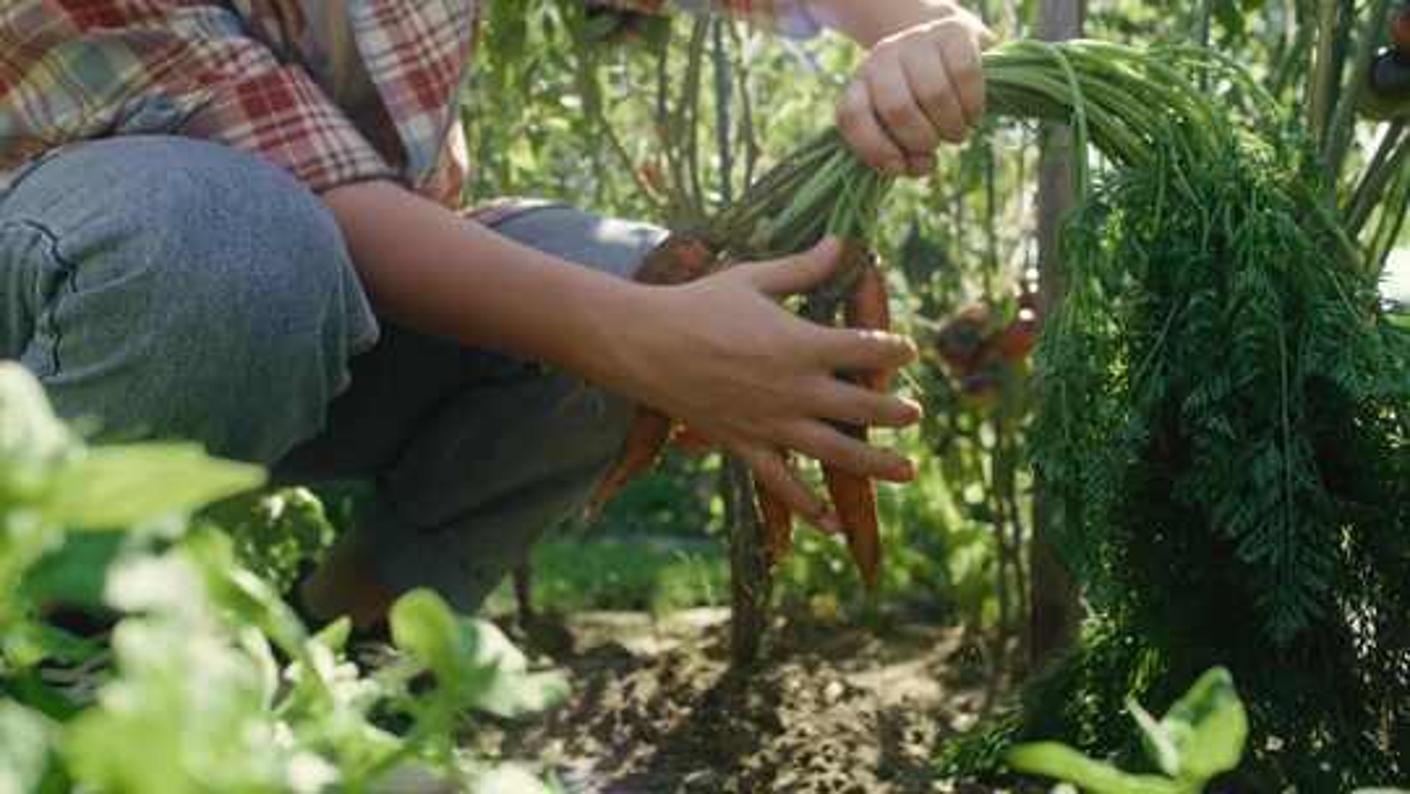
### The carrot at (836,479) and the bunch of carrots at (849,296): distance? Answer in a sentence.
Between the carrot at (836,479) and the bunch of carrots at (849,296), the distance is 0.10m.

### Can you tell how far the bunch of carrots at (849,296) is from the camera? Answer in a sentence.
The estimated depth of the bunch of carrots at (849,296) from the camera is 1.48m.

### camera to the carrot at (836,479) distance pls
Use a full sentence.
The distance from the camera to the carrot at (836,479) comes out to 1.49m.

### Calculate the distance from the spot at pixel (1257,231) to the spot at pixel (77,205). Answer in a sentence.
From the spot at pixel (1257,231) to the spot at pixel (77,205) it is 0.60m.

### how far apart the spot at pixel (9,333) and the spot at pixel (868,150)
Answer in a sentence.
The vector from the spot at pixel (9,333) to the spot at pixel (868,150) has a length of 0.47m.

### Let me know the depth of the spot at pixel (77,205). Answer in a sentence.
The estimated depth of the spot at pixel (77,205) from the camera is 1.39m.

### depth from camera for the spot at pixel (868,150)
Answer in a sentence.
In camera coordinates, the spot at pixel (868,150) has a depth of 1.44m.

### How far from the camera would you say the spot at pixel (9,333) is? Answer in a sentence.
The distance from the camera to the spot at pixel (9,333) is 1.47m.

